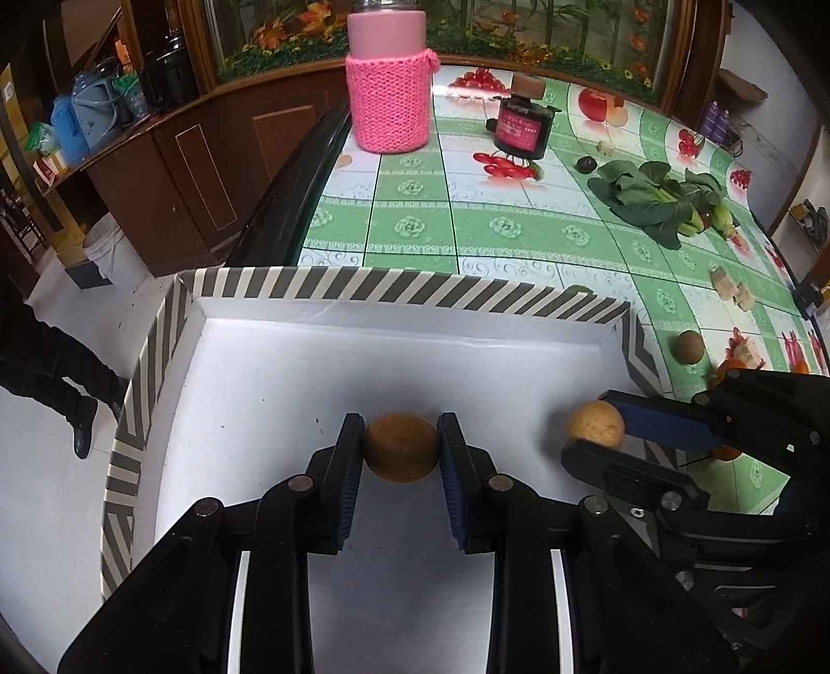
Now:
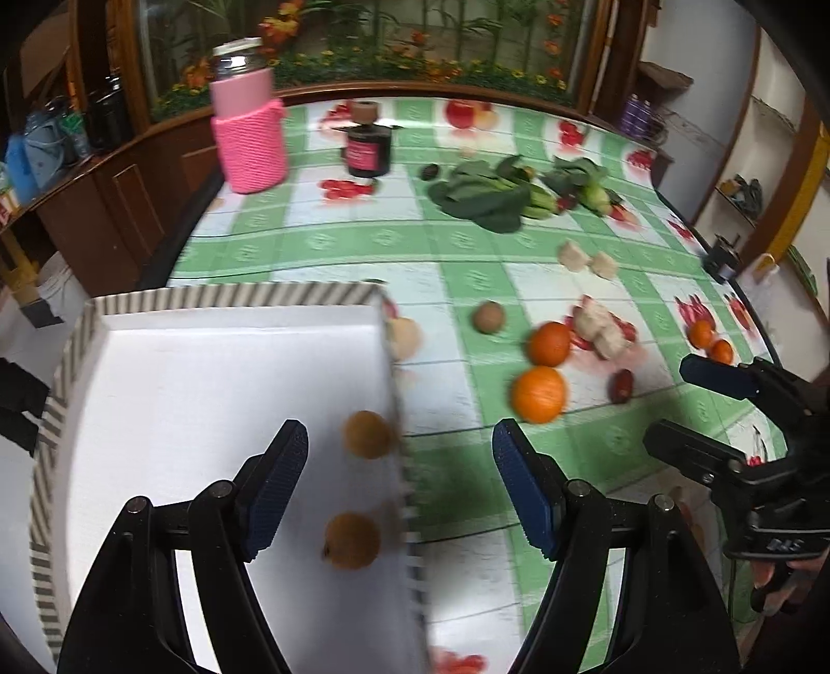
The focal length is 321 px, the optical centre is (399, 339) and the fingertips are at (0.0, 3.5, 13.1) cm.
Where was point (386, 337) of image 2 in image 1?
[641, 366]
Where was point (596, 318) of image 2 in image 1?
[753, 356]
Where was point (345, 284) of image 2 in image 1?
[600, 299]
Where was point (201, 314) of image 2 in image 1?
[386, 311]
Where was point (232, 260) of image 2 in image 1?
[391, 233]
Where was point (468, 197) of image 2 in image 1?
[636, 203]
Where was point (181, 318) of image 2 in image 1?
[348, 312]
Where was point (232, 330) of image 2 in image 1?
[430, 337]
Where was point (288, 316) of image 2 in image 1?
[519, 327]
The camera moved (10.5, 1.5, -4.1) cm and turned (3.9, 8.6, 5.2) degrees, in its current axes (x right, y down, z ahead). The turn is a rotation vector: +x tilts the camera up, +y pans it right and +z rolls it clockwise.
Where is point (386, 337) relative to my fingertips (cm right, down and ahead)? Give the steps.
Same point in image 1: (641, 366)
Lens distortion: too large to triangulate
Depth by eye ≈ 17.7 cm
Right of the camera = (x − centre x) × depth ÷ focal length = (386 − 399) × 17.7 ÷ 321 = -0.7 cm
Down from the camera = (y − centre y) × depth ÷ focal length = (337 − 339) × 17.7 ÷ 321 = -0.1 cm
Offset = (right, down, depth) − fingertips = (-0.7, -0.1, 17.7) − (0.0, 3.5, 13.1) = (-0.7, -3.6, 4.6) cm
Would closing now pinch that exact spot? no
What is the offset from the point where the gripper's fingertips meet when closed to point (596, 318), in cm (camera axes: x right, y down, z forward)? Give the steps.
Same point in image 1: (753, 356)
Lens distortion: too large to triangulate
Depth by eye ≈ 20.8 cm
Right of the camera ≈ 14.8 cm
Down from the camera ≈ -1.6 cm
Offset = (right, down, depth) − fingertips = (14.8, -1.6, 20.8) − (0.0, 3.5, 13.1) = (14.8, -5.1, 7.7) cm
Would closing now pinch that exact spot? no
